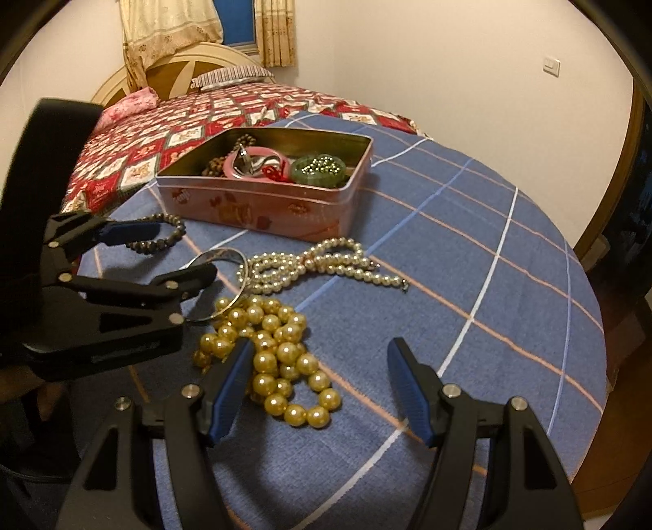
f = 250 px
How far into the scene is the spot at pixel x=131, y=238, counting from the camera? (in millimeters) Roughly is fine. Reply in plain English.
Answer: About 150 mm.
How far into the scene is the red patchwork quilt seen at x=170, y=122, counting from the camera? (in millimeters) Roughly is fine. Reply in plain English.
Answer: About 616 mm.
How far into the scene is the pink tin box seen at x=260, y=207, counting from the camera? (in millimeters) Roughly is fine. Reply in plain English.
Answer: About 188 mm.
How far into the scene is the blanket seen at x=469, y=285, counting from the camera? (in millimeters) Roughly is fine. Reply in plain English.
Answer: About 167 mm.
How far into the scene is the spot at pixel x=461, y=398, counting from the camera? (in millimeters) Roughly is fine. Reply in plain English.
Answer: About 67 mm.
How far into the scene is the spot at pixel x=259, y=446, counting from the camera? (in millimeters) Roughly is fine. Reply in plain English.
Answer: About 97 mm.
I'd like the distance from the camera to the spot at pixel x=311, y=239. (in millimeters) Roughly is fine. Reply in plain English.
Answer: Close to 195 mm.
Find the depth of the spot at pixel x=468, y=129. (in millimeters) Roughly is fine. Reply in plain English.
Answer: The depth is 1019 mm.
